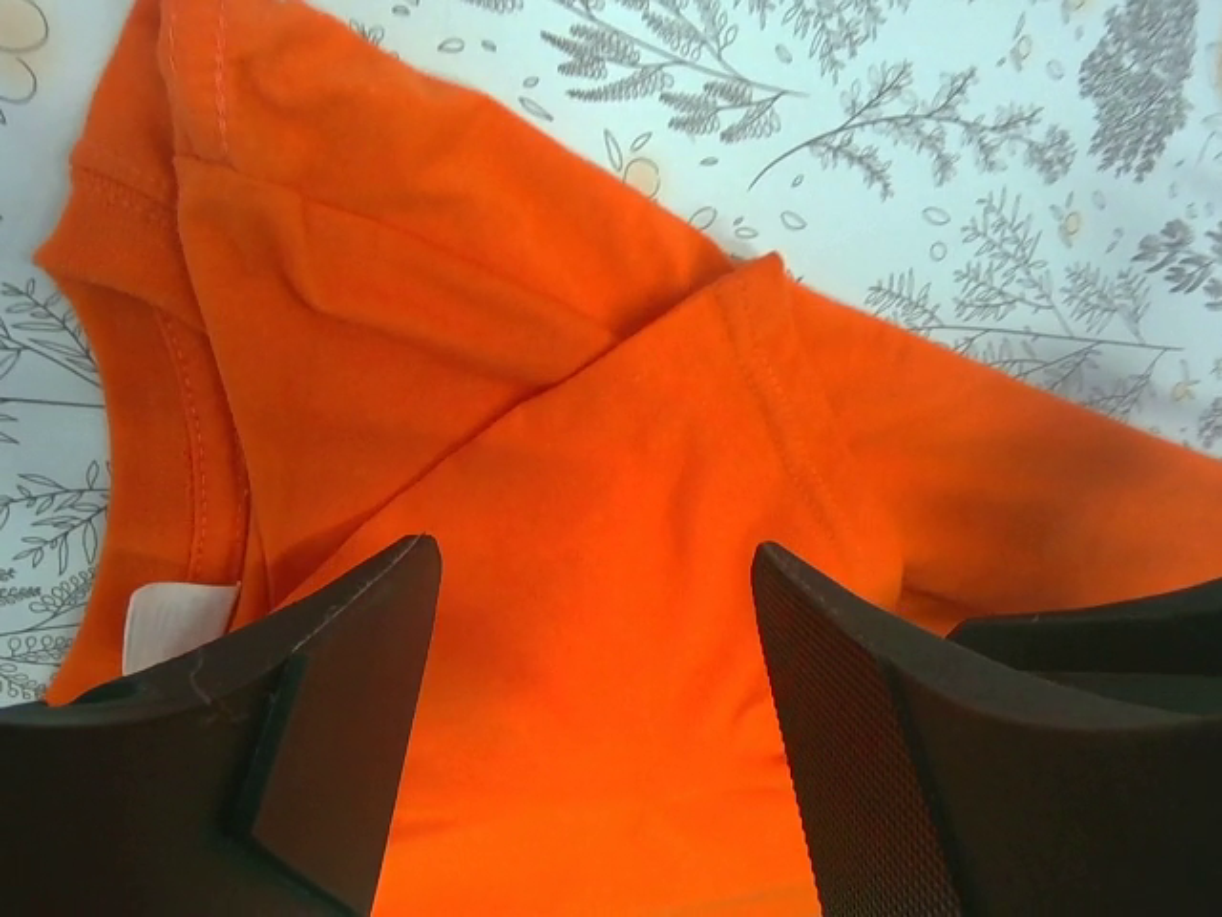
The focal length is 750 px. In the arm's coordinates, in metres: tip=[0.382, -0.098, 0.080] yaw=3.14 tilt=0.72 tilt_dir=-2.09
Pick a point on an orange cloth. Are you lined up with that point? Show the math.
Orange cloth: pixel (379, 319)
Going straight down, the gripper lands at: (507, 482)
Offset right in the picture ≈ -0.031 m
Offset up in the picture ≈ 0.044 m
Picture right, in the arm's axes = (cos(yaw), sin(yaw)) = (cos(3.14), sin(3.14)) = (-1.000, 0.002)
Picture up, in the arm's axes = (-sin(yaw), cos(yaw)) = (-0.002, -1.000)
Move = offset right · picture right + offset up · picture up = -0.031 · (-1.000, 0.002) + 0.044 · (-0.002, -1.000) = (0.031, -0.044) m
Goal = tip + move = (0.382, -0.098) + (0.031, -0.044) = (0.413, -0.142) m
Distance to move = √(0.031² + (-0.044)²) = 0.054 m
Lined up (within 0.02 m)? 0.054 ≥ 0.02, so no
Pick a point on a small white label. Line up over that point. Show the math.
Small white label: pixel (176, 619)
Going straight down, the gripper lands at: (507, 482)
Offset right in the picture ≈ -0.082 m
Offset up in the picture ≈ -0.024 m
Picture right, in the arm's axes = (cos(yaw), sin(yaw)) = (cos(3.14), sin(3.14)) = (-1.000, 0.002)
Picture up, in the arm's axes = (-sin(yaw), cos(yaw)) = (-0.002, -1.000)
Move = offset right · picture right + offset up · picture up = -0.082 · (-1.000, 0.002) + (-0.024) · (-0.002, -1.000) = (0.082, 0.024) m
Goal = tip + move = (0.382, -0.098) + (0.082, 0.024) = (0.464, -0.074) m
Distance to move = √(0.082² + 0.024²) = 0.085 m
Lined up before moving (within 0.02 m)? 0.085 ≥ 0.02, so no
